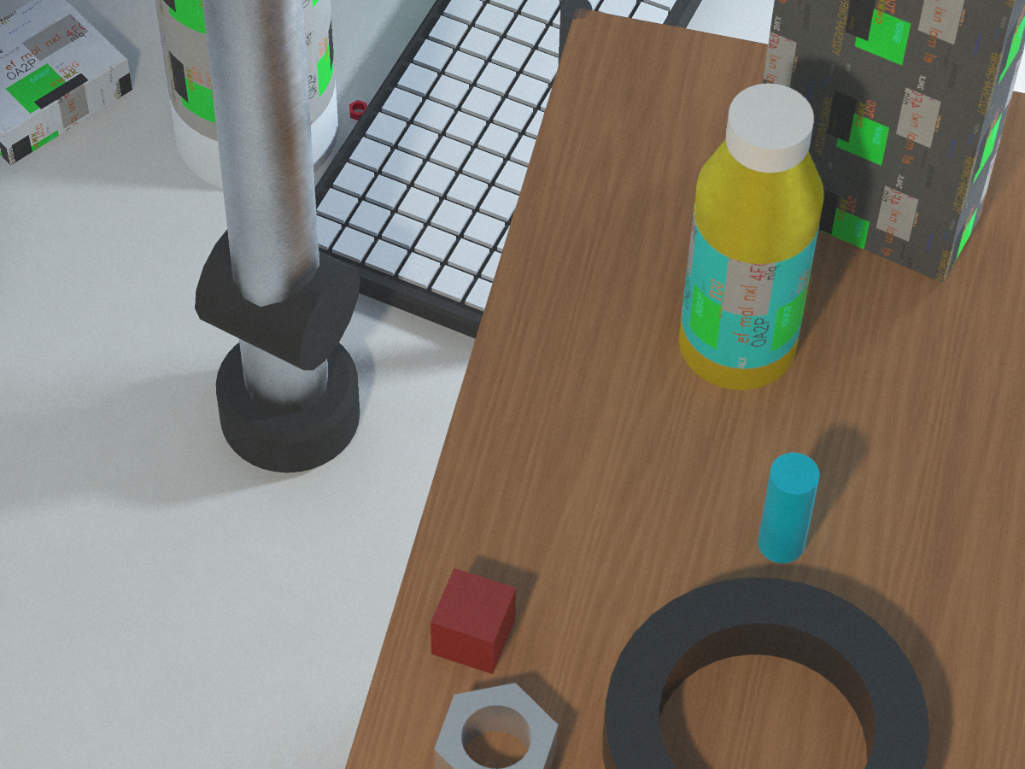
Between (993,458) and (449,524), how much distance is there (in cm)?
21.1

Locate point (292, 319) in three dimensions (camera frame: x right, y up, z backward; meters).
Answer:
(-0.100, 0.030, -1.208)

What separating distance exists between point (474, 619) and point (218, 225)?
495 mm

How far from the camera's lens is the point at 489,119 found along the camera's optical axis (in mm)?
1416

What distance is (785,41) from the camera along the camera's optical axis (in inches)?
39.39

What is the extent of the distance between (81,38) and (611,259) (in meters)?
0.469

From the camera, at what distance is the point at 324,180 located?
1.392 m

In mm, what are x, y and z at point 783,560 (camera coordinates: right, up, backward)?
(101, -66, -989)

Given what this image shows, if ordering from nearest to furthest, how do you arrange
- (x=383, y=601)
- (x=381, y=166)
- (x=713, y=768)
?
(x=713, y=768)
(x=383, y=601)
(x=381, y=166)

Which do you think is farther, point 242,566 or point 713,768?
point 242,566

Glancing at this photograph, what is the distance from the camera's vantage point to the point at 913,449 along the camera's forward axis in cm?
102.0

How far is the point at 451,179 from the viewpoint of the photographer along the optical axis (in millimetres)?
1392

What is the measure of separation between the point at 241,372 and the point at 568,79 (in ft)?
0.874

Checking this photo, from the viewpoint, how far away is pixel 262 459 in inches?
51.02

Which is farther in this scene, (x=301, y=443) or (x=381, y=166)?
(x=381, y=166)

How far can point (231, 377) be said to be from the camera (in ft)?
4.253

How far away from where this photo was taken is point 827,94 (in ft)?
3.319

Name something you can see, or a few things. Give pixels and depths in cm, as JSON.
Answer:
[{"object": "bottle", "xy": [752, 243], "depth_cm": 95.6}]
